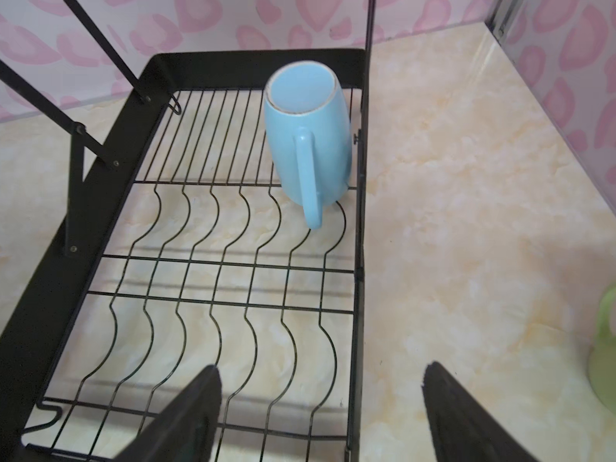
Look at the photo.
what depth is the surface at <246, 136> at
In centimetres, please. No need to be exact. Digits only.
34
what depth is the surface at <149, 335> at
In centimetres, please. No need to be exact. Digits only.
26
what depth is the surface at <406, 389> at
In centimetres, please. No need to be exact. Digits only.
23
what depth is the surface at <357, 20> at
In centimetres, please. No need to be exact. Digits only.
41
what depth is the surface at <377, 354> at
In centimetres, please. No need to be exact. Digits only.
24
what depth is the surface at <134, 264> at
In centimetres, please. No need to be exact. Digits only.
29
